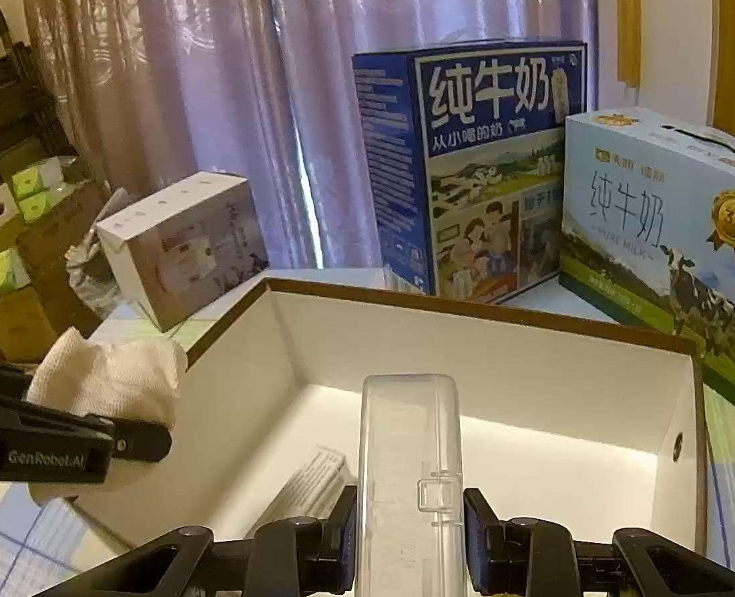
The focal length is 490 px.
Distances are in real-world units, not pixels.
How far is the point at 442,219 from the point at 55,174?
4.323 ft

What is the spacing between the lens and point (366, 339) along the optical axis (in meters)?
0.407

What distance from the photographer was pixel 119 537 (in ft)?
0.722

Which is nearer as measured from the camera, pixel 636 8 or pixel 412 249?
pixel 412 249

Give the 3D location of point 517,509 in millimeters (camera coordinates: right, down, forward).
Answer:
(107, 149, 323)

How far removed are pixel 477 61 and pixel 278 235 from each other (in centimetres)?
132.9

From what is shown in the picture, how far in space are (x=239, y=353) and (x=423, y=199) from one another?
20.3cm

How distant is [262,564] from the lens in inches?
2.94

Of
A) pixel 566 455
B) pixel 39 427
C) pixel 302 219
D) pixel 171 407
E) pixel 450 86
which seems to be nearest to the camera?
pixel 39 427

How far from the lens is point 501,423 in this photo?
39.2cm

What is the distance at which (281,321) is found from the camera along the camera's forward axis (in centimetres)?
44.3

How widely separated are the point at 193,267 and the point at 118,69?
4.311 ft

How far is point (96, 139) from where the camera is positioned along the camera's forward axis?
1.633 meters

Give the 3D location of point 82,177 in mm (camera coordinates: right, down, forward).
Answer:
(-850, -393, 1295)

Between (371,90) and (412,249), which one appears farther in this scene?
(412,249)

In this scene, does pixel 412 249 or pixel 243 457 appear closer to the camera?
pixel 243 457

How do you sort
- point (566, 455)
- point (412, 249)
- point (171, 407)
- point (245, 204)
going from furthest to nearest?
point (245, 204) → point (412, 249) → point (566, 455) → point (171, 407)

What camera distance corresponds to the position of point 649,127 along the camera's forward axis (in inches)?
16.04

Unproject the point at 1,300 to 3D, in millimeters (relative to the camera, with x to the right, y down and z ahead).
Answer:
(-929, -39, 1022)

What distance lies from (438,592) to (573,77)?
50.3 cm

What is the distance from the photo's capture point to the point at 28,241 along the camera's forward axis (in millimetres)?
999

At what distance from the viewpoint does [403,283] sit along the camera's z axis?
522 millimetres

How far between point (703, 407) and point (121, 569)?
0.292m
